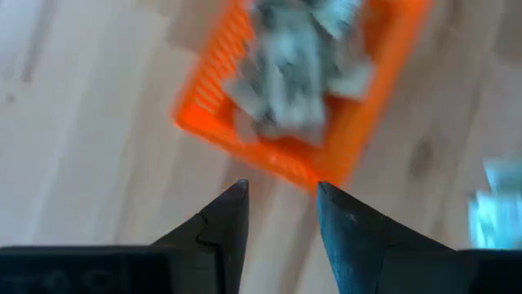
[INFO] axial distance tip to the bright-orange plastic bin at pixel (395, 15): 11.5 centimeters
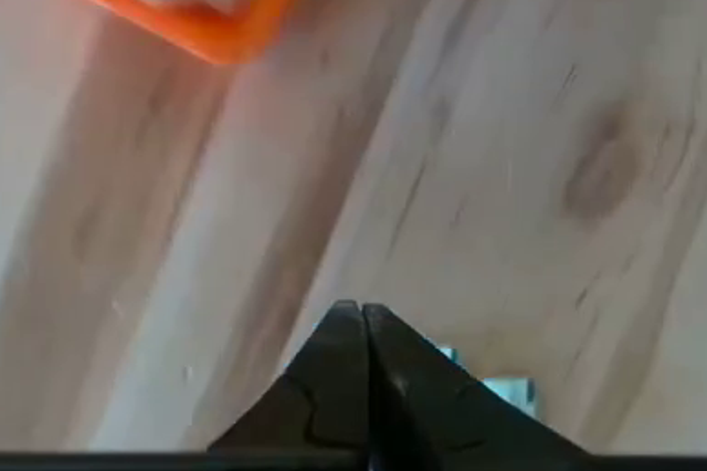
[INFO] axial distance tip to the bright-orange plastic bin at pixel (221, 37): 7.5 centimeters
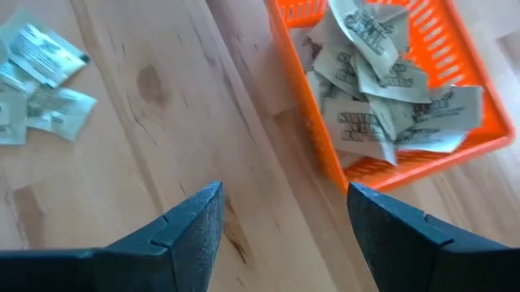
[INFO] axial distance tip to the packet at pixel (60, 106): 9.1 centimeters
